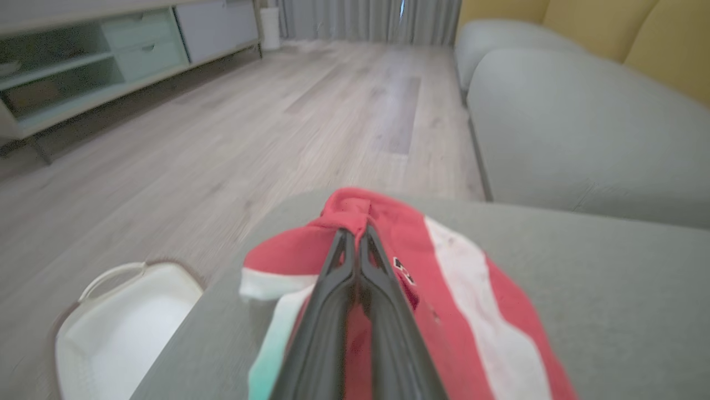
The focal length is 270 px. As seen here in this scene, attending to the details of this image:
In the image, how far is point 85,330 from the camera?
0.46 m

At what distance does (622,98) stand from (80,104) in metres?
1.98

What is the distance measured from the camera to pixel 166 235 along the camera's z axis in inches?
31.05

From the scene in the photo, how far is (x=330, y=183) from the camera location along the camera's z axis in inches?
38.87

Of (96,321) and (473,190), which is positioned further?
(473,190)

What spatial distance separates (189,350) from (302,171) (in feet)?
2.90

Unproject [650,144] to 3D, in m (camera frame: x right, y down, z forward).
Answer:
(0.547, -0.126, 0.473)

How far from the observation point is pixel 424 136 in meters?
1.27

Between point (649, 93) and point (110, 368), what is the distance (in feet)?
4.63

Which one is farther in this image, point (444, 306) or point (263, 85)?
point (263, 85)

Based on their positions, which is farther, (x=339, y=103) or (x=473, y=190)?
(x=339, y=103)

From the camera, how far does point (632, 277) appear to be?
23.9 centimetres

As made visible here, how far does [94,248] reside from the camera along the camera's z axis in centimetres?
75.0

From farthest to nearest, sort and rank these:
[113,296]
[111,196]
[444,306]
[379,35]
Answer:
[379,35], [111,196], [113,296], [444,306]

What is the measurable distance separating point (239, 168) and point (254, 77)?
1.27 meters

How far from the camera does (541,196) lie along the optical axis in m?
0.51

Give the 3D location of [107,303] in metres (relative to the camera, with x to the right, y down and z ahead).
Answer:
(-0.466, 0.171, 0.490)

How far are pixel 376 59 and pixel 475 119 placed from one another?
66.96 inches

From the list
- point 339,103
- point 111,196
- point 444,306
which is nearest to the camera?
point 444,306

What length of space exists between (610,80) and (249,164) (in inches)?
49.07

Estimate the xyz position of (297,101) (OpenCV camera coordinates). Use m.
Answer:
(-0.346, -0.659, 1.606)

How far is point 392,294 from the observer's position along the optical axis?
77 millimetres

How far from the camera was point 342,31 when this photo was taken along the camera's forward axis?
3050mm
